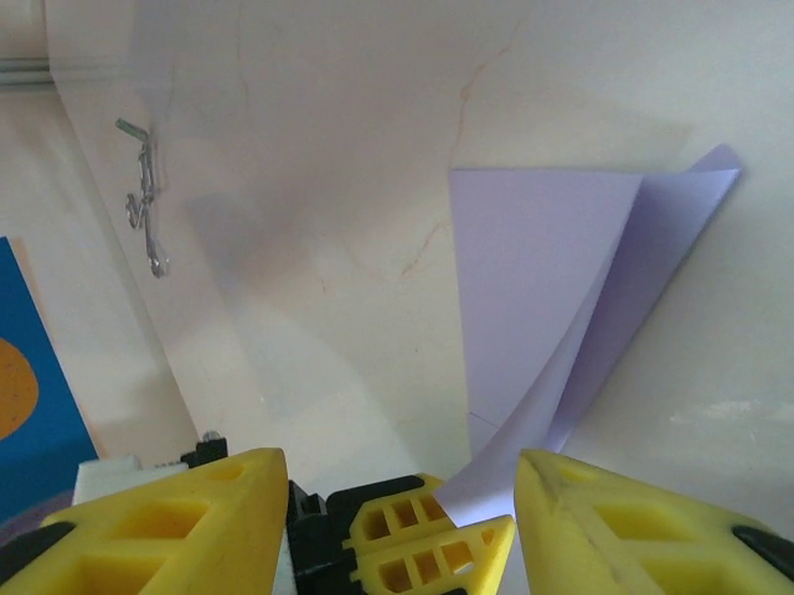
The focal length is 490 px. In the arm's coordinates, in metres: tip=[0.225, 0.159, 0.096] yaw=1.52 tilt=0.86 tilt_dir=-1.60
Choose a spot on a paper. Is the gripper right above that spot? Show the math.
Paper: pixel (568, 254)
Where the gripper would land: (620, 325)
Offset right in the picture ≈ -0.020 m
Offset up in the picture ≈ 0.016 m
Picture right, in the arm's axes = (cos(yaw), sin(yaw)) = (cos(1.52), sin(1.52)) = (0.051, 0.999)
Picture up, in the arm's axes = (-sin(yaw), cos(yaw)) = (-0.999, 0.051)
Move = offset right × picture right + offset up × picture up = -0.020 × (0.051, 0.999) + 0.016 × (-0.999, 0.051) = (-0.017, -0.019) m
Goal = tip + move = (0.225, 0.159) + (-0.017, -0.019) = (0.208, 0.140) m
Distance to move = √((-0.017)² + (-0.019)²) = 0.025 m
Lined up (within 0.02 m)? 0.025 ≥ 0.02, so no
